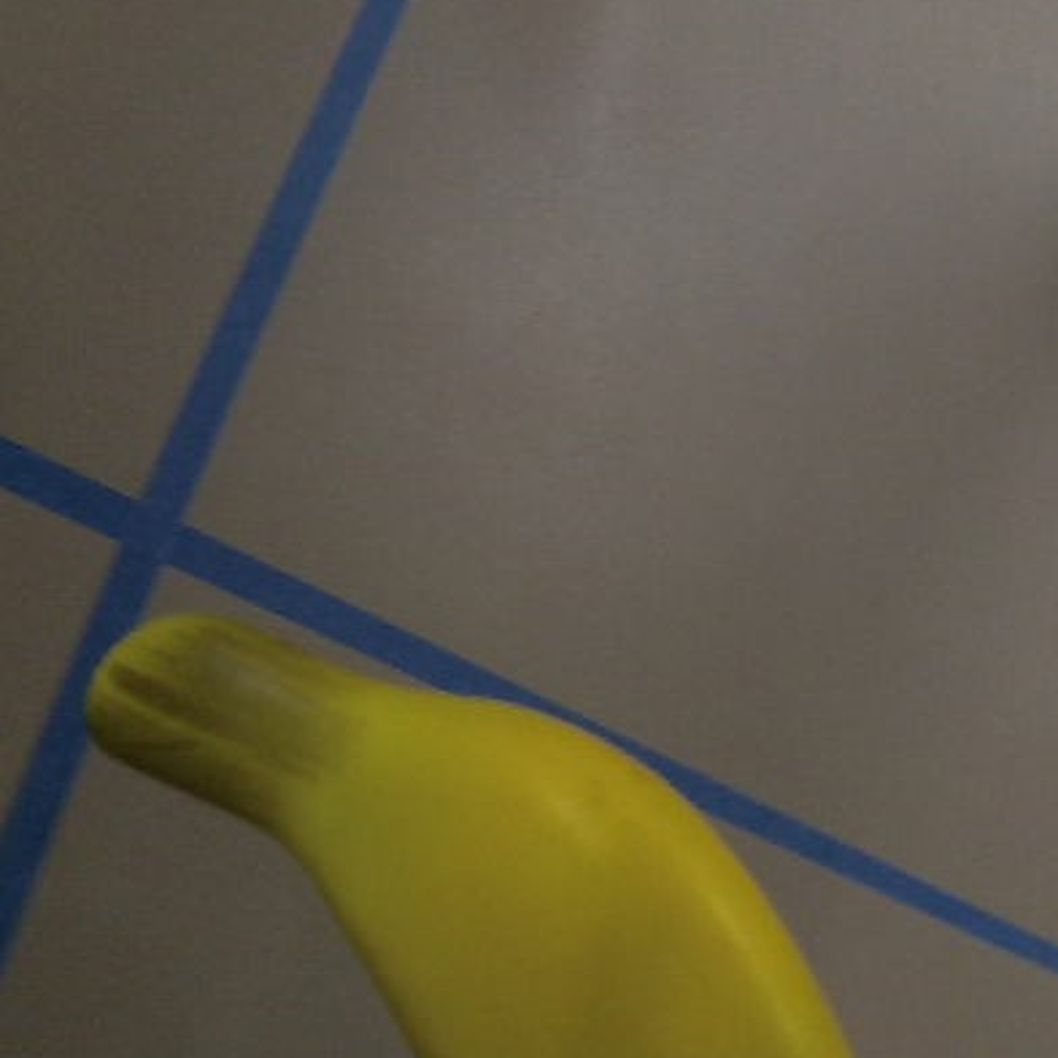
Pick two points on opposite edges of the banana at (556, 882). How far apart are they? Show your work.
Actual size ≈ 3.4 cm
Endpoints: (397, 1017), (670, 788)
Apparent size = √((670 - 397)² + (1017 - 788)²) = 356 px
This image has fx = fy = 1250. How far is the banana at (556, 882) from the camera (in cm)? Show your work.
Depth = focal length · actual size / apparent size = 1250 · 3.4 / 356 = 11.9 cm
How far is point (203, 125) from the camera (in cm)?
29.3
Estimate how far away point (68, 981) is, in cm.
25.7
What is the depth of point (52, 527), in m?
0.264
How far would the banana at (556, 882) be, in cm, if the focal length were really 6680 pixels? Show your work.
Depth = focal length · actual size / apparent size = 6680 · 3.4 / 356 = 63.8 cm
